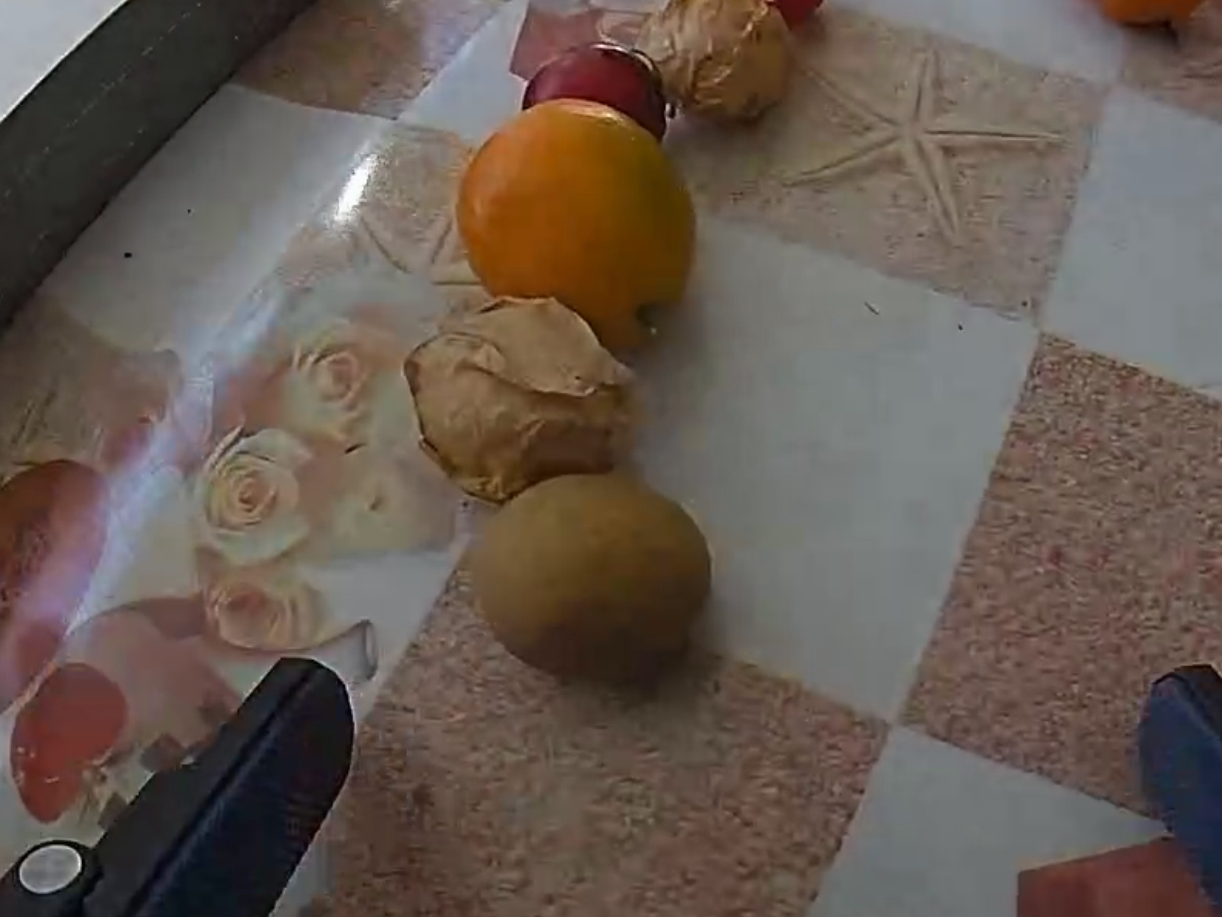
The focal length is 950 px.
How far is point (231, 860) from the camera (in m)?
0.075
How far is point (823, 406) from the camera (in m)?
0.137
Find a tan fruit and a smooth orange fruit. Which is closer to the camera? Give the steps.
Tan fruit: at (589, 575), depth ≈ 10.3 cm
Smooth orange fruit: at (572, 205), depth ≈ 12.3 cm
Depths: 10.3 < 12.3
Closer to the camera: tan fruit
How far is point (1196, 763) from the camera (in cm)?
9.2
